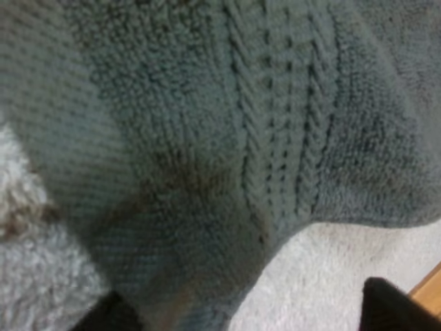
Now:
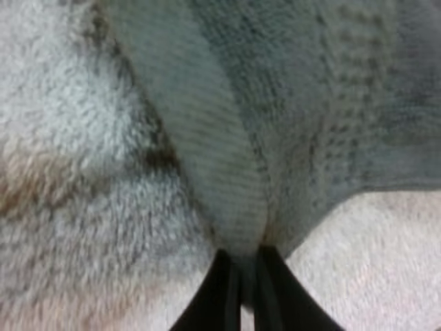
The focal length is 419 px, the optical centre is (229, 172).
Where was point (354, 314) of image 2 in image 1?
out of view
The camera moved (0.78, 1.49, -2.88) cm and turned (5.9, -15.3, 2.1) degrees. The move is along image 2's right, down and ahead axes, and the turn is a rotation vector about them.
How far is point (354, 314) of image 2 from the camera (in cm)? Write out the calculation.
Match in image 1: out of view, so can't triangulate
Depth by eye ~ 15.4 cm
